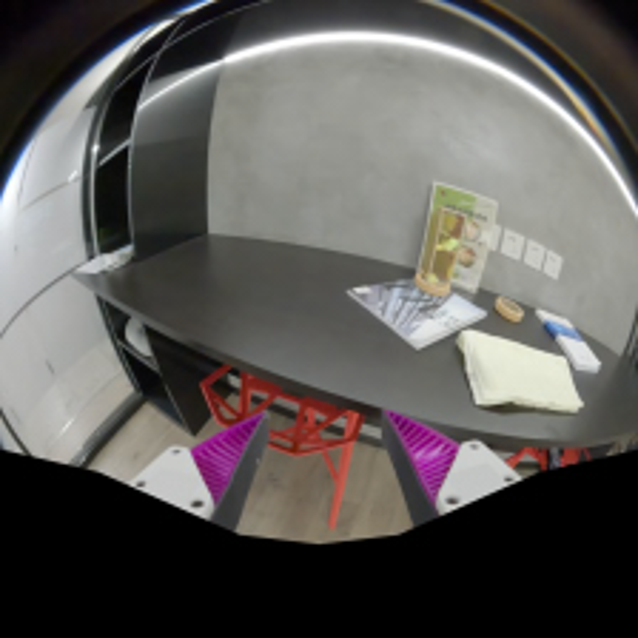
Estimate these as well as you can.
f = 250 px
Q: Measured from the camera, is pixel (135, 400) farther than the dark grey rounded table seen at (243, 300)?
A: Yes.
Q: How far away from the viewer does pixel (286, 491) sit?
A: 1.011m.
Q: Which object, pixel (121, 340) or the towel seen at (519, 368), has more distance to the camera?
A: Pixel (121, 340).
Q: Distance from camera: which is greater, pixel (180, 166) or pixel (440, 340)?
A: Pixel (180, 166).
Q: What's the distance to pixel (391, 488) from the camera position?
A: 1.042m.
Q: Pixel (257, 178) is how far from the camera?
A: 0.828m.
Q: Could you tell me how far apart the towel seen at (519, 368) and the dark grey rounded table seen at (243, 300) really are?
A: 0.585m.
